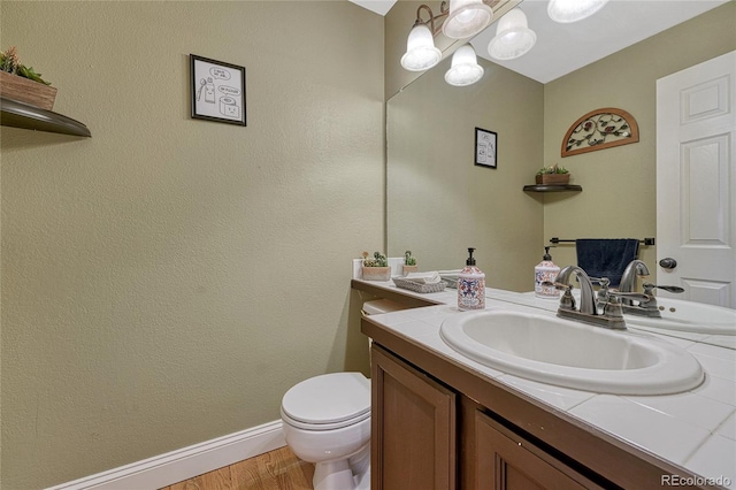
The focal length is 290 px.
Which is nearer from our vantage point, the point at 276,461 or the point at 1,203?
the point at 1,203

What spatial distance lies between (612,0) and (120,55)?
5.83 ft

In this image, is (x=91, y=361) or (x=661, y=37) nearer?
(x=661, y=37)

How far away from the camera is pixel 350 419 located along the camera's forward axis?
111 cm

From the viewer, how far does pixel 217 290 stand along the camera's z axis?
4.62 ft

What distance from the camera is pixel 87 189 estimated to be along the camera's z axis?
117cm

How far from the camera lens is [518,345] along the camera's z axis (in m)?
0.89

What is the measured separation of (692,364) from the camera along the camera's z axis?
1.73 feet

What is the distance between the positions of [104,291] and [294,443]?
0.99m

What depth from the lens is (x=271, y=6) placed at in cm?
151

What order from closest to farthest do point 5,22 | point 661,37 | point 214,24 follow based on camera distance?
1. point 661,37
2. point 5,22
3. point 214,24

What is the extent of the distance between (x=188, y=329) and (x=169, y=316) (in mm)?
97

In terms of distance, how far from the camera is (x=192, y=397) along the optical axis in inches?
53.4

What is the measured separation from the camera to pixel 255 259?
58.6 inches

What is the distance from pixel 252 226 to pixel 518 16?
1420 millimetres

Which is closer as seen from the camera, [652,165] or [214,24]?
[652,165]

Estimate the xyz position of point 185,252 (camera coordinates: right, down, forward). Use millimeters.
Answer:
(-835, 34, 1343)

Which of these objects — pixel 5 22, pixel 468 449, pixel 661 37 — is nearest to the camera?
pixel 468 449

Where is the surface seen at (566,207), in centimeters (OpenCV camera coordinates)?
(66, -13, 98)

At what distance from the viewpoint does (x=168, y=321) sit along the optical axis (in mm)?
1314

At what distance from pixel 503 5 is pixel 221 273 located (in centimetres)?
166

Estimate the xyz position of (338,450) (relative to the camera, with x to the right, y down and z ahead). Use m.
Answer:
(-0.11, 0.77, 1.09)

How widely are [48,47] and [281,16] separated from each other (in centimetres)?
97
